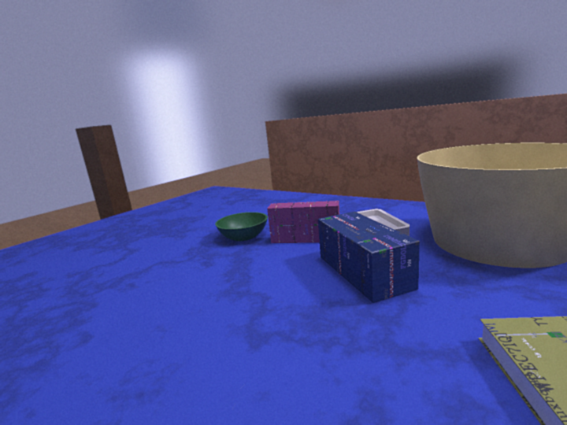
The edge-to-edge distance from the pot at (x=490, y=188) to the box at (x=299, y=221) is 11 centimeters.
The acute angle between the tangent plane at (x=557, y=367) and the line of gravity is 90°.
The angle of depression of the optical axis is 17°.
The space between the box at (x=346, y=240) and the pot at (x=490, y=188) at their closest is 8 centimeters.
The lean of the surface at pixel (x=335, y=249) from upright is 0°.
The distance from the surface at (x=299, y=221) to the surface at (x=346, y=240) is 14 centimeters.
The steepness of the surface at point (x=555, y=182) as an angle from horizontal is 82°.
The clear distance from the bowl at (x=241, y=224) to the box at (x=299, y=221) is 1 centimeter.
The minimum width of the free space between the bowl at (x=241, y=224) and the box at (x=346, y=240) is 11 centimeters.
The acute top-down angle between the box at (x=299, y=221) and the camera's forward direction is 76°.
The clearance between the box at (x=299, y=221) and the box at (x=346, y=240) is 3 centimeters.
